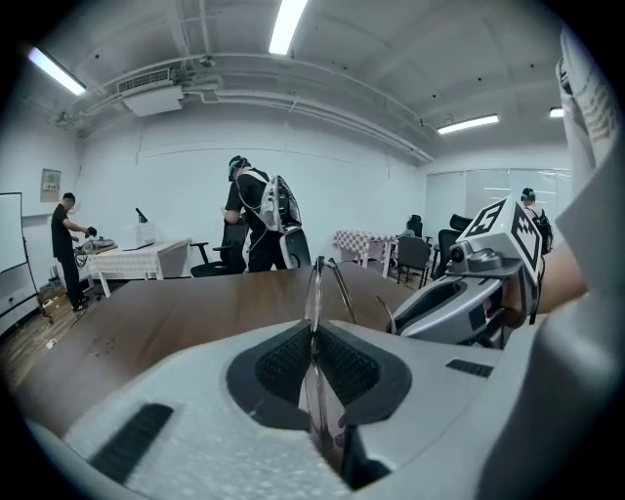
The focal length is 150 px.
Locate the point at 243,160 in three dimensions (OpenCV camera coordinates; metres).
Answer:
(-0.596, -0.745, 1.101)

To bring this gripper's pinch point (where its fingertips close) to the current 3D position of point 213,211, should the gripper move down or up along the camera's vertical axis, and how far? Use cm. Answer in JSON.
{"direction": "up", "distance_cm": 59.6}

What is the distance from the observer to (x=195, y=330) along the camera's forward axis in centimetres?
28.6

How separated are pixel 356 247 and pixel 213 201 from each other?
2.320 m

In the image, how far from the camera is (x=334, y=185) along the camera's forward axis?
262.5cm

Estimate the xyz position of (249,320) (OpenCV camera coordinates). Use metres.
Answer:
(-0.169, 0.197, 0.352)

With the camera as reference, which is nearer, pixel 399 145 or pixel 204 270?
pixel 204 270

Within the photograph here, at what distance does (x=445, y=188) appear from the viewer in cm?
288.1

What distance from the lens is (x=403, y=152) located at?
3233 mm

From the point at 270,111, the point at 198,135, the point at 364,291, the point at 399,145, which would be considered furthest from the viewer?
the point at 399,145

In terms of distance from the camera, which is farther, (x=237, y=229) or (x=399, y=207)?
(x=399, y=207)

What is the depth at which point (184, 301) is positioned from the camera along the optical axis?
391 millimetres

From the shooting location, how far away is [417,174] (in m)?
3.511

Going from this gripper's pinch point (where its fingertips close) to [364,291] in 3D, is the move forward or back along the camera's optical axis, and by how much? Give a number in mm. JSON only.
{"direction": "forward", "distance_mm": 411}

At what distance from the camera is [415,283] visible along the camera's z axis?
2.160 metres

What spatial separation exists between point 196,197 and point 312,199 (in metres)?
1.869

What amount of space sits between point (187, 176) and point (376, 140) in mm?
3856

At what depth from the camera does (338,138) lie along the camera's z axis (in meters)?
2.515

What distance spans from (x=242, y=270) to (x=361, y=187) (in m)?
2.683

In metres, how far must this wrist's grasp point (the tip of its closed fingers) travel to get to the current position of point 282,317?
0.313

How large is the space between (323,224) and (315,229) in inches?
7.35

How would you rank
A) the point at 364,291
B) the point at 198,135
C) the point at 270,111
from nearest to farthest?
1. the point at 364,291
2. the point at 198,135
3. the point at 270,111

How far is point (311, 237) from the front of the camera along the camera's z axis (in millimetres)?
2611

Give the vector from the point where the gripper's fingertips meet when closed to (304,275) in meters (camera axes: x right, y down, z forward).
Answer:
(-0.047, 0.077, 0.545)

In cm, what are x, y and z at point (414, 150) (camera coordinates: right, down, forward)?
(239.0, -226.7, 271.1)

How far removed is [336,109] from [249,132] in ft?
4.720

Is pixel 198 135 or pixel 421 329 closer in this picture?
pixel 421 329
